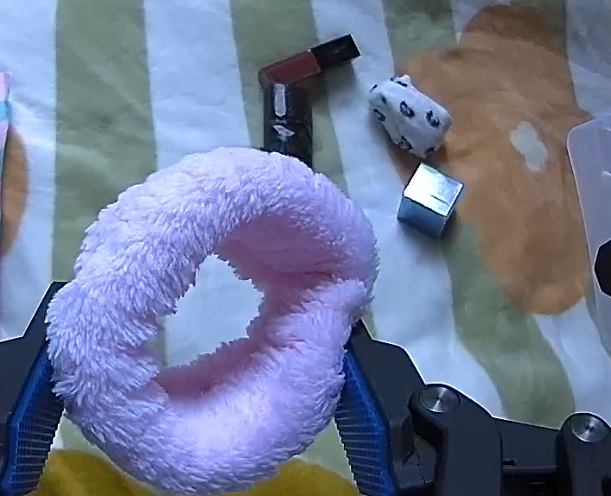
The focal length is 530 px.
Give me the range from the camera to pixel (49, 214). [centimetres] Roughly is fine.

roughly 32 centimetres

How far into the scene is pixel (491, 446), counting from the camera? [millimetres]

roughly 77 millimetres

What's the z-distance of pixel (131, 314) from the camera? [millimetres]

roughly 87 millimetres

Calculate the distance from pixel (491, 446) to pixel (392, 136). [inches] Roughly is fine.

roughly 14 inches

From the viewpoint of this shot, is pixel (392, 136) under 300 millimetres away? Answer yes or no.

no

